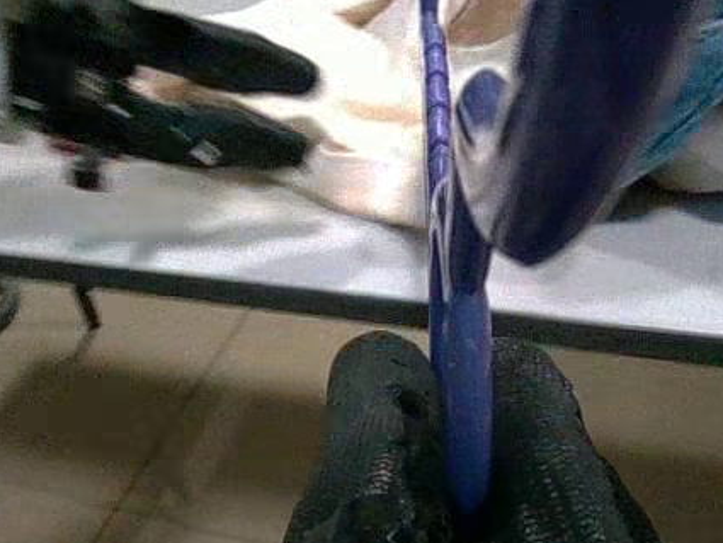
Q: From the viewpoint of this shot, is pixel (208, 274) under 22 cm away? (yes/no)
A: No.
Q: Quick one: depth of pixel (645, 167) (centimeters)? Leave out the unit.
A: 27.2
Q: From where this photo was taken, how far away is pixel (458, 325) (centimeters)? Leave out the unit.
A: 7.1
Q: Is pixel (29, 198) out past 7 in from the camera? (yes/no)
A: Yes.
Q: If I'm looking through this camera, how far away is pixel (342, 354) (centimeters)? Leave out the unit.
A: 8.5
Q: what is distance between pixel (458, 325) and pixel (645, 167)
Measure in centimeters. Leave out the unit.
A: 23.1
